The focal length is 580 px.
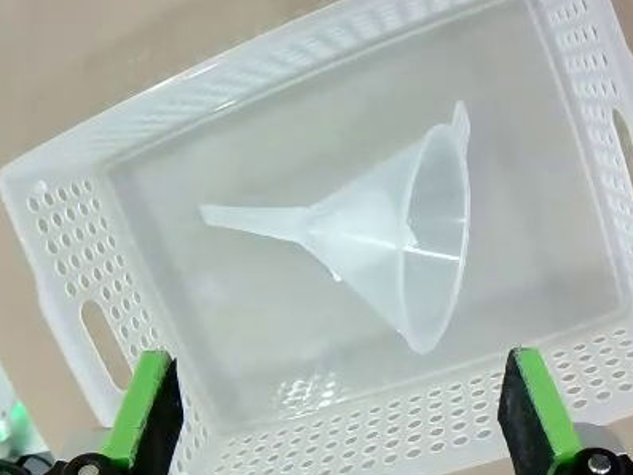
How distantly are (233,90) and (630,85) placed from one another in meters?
0.183

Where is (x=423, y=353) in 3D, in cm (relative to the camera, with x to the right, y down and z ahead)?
(6.2, 6.7, 32.7)

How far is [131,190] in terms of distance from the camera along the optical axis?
0.333 metres

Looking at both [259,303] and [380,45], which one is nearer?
[380,45]

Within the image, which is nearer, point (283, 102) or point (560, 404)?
point (560, 404)

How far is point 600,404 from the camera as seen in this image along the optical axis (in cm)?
23.9

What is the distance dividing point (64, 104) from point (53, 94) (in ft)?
0.035

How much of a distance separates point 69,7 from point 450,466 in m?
0.333

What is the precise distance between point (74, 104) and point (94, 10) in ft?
0.193

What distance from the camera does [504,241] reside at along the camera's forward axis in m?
0.301

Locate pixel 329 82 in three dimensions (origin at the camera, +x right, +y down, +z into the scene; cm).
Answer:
(0.7, -8.2, 29.6)

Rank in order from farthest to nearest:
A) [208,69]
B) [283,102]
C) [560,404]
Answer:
[283,102], [208,69], [560,404]

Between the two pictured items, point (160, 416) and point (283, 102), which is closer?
point (160, 416)

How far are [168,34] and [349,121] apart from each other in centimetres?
11.5

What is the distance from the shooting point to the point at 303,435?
13.05 inches

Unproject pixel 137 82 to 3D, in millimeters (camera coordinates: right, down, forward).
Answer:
(-104, -89, 315)

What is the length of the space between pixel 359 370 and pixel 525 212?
133 millimetres

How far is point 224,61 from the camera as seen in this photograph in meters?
0.226

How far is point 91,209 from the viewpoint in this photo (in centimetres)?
31.8

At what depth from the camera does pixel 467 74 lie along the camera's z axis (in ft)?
0.925

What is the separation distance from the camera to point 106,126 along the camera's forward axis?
0.250 metres

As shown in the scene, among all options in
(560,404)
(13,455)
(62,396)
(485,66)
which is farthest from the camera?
(13,455)

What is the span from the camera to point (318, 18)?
0.217 m
